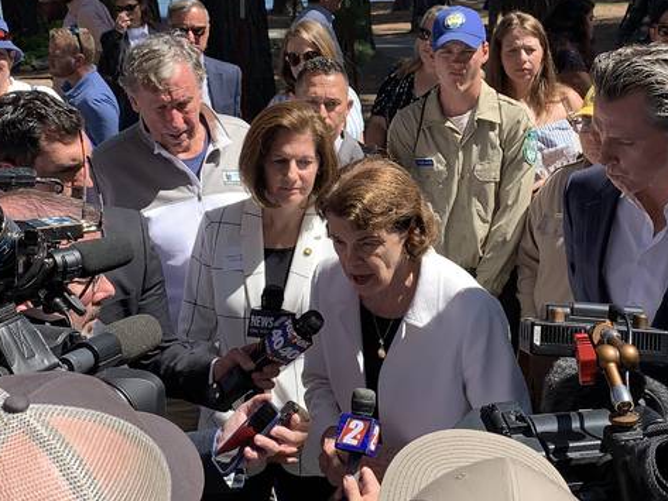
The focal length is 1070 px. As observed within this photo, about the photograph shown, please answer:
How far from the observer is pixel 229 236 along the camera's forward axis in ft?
12.4

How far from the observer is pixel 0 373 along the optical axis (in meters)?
2.32

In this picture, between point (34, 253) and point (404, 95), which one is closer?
point (34, 253)

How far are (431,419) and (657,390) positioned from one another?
130 cm

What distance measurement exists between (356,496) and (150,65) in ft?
8.44

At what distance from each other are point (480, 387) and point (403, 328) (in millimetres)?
292

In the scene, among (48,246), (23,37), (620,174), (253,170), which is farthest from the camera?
(23,37)

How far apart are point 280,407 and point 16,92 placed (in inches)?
59.7

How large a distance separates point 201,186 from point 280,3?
650 inches

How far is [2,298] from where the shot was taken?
2.44 meters

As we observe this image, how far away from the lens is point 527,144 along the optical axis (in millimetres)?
4560

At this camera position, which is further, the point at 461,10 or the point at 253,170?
the point at 461,10

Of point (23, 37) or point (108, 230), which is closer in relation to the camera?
point (108, 230)

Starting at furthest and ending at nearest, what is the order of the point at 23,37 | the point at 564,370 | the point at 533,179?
the point at 23,37 → the point at 533,179 → the point at 564,370

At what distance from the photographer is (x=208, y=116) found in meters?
4.48

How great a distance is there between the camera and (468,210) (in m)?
4.54

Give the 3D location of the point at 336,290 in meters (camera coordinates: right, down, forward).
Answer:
(0.01, 0.12, 3.46)

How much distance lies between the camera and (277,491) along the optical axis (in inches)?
148

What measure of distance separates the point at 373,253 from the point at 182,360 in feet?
2.34

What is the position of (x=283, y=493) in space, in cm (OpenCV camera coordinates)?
(-17, 82, 373)

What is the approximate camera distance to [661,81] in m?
3.01

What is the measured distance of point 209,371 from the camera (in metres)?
3.38

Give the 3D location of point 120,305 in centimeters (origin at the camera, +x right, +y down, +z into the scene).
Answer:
(-73, 19, 379)
